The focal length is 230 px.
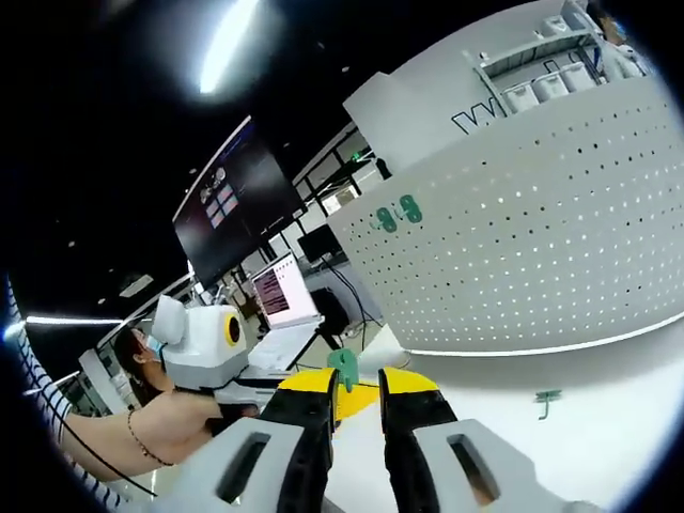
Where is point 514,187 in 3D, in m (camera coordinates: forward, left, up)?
(0.214, -0.192, 0.092)

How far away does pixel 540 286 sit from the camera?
0.244m

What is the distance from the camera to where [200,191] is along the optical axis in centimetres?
63.3

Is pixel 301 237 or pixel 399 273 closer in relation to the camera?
pixel 399 273

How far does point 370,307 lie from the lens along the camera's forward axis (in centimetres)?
255.2

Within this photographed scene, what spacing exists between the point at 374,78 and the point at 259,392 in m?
3.357

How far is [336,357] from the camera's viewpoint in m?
0.168

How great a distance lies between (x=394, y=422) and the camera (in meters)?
0.062

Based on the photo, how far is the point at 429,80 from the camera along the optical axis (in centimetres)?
196.7

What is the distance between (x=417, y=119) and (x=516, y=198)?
2.764 metres

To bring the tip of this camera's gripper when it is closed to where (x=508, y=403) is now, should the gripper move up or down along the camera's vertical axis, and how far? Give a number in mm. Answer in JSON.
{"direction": "down", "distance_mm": 165}

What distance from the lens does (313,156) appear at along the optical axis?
4046 mm

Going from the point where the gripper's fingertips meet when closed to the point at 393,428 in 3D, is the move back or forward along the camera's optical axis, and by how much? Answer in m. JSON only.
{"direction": "back", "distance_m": 0.068}

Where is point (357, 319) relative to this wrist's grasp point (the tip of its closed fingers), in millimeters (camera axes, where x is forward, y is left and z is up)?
(2523, -5, -616)

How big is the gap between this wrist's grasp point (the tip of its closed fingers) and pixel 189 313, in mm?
147

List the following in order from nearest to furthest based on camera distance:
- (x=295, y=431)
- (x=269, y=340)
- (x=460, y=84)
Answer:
(x=295, y=431) < (x=269, y=340) < (x=460, y=84)

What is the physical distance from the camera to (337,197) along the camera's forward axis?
437.1 cm

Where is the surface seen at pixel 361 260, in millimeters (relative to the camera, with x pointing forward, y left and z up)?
(457, -11, 5)

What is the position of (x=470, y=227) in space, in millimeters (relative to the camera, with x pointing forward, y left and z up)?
(281, -158, 49)

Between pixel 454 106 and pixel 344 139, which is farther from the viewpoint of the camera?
pixel 344 139

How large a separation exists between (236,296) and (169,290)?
88.11 inches

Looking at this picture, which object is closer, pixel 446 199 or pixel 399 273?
pixel 446 199

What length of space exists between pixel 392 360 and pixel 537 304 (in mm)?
371

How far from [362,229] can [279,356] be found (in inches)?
18.88

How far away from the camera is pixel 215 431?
12.4 cm

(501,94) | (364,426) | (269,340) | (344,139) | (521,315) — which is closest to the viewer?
(521,315)

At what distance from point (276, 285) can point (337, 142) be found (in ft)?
12.069
